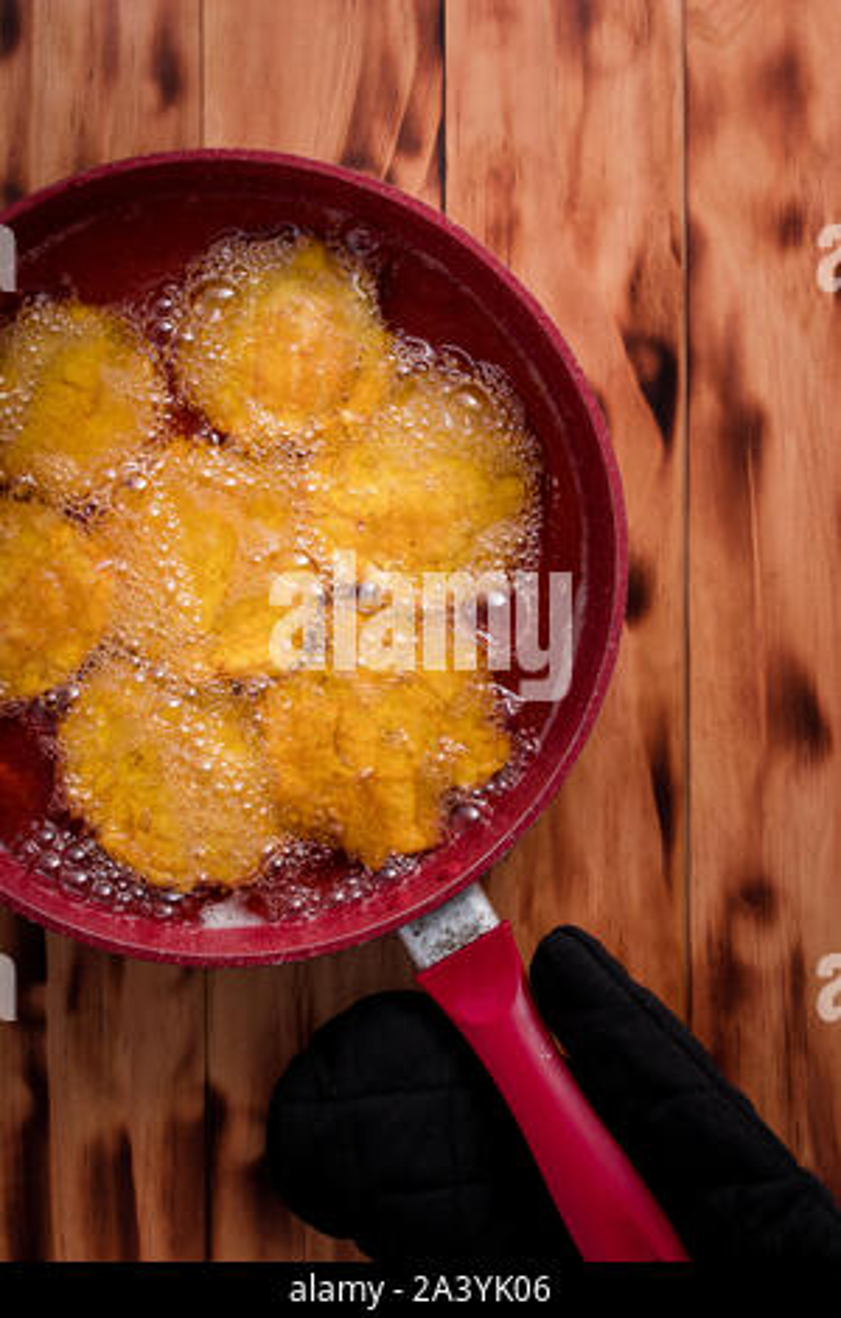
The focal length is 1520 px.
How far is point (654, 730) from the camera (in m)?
0.51
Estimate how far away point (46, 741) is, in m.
0.48
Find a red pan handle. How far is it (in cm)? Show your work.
Pixel: (550, 1106)
Opposite edges: (458, 952), (643, 1260)
Span in the image = √((643 - 458)² + (1260 - 952)²) = 359 px
Real span ≈ 11.1 cm
Depth = focal length · real span / span in the image = 1520 · 11.1 / 359 = 47.0 cm
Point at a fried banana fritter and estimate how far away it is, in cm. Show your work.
Pixel: (379, 755)
Opposite edges: (276, 772), (506, 736)
Span in the image = √((506 - 276)² + (772 - 736)²) = 233 px
Real span ≈ 7.3 cm
Depth = focal length · real span / span in the image = 1520 · 7.3 / 233 = 47.6 cm
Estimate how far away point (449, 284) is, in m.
0.47
